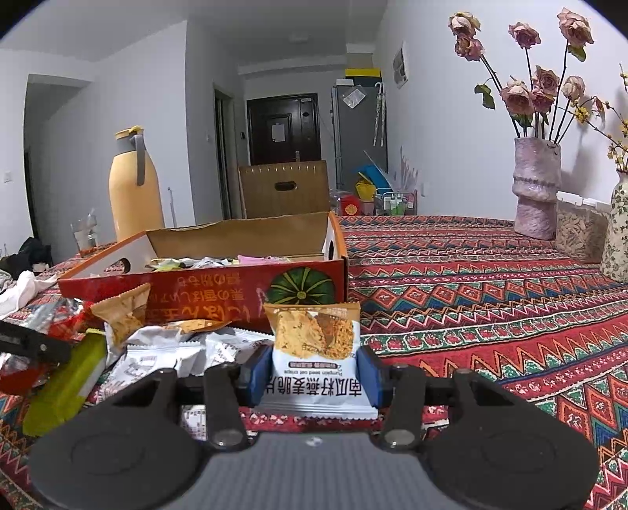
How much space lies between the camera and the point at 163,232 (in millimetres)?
457

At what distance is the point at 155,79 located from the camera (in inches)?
85.22

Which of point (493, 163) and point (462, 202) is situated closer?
point (493, 163)

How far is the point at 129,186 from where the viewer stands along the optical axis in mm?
584

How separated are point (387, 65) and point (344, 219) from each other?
2608mm

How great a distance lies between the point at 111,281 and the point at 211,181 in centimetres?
335.7

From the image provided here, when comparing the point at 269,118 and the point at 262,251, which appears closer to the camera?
the point at 262,251

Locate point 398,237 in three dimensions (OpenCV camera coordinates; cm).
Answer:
(16.7, -9.3, 56.8)

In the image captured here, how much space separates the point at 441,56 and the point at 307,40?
9.757 feet

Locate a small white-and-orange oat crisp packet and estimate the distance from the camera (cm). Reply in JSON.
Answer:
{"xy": [316, 348], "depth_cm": 12.6}

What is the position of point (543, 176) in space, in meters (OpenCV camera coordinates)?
(0.521, -0.245, 0.484)

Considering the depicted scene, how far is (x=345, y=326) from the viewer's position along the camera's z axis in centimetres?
13.0

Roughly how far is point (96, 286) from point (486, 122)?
1310 mm

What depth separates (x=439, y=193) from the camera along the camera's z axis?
61.55 inches

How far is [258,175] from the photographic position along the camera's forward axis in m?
1.235

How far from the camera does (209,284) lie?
0.243 m

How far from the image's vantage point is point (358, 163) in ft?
9.722

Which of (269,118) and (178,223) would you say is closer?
(178,223)
